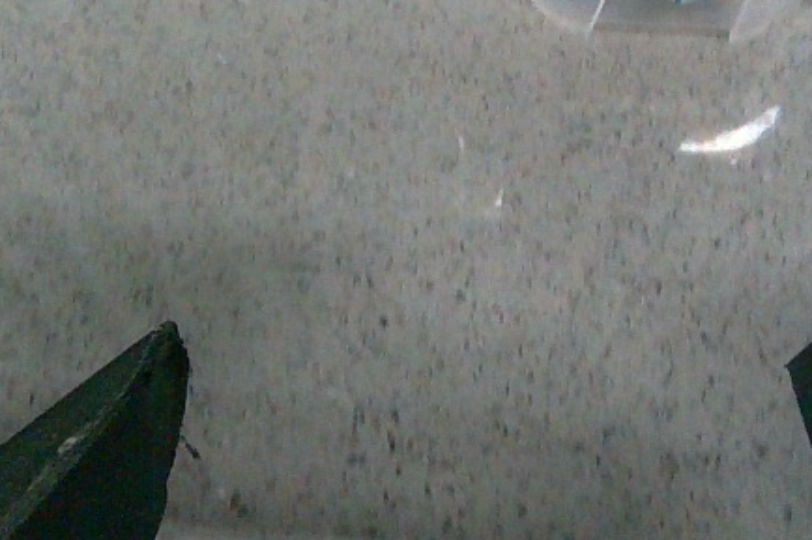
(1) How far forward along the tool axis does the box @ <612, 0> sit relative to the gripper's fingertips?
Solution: 18.3 cm
